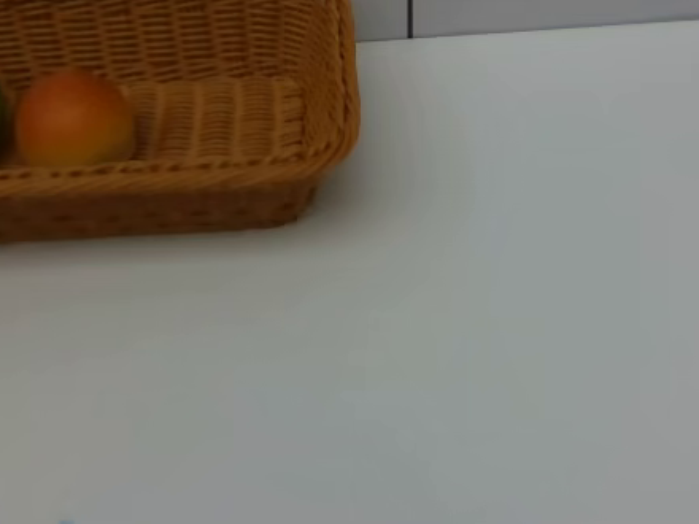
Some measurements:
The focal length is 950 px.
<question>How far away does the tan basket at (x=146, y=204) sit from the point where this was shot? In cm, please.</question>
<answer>Looks like 50.9 centimetres.</answer>
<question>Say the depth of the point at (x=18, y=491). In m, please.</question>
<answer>Looks like 0.431 metres.</answer>
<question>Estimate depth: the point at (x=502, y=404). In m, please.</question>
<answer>I'd say 0.450 metres.</answer>
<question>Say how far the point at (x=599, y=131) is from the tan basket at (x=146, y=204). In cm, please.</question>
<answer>Approximately 27.7 centimetres.</answer>
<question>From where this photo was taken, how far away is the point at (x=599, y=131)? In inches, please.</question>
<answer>I'd say 23.3 inches.</answer>
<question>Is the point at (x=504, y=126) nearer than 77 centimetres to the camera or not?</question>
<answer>Yep</answer>
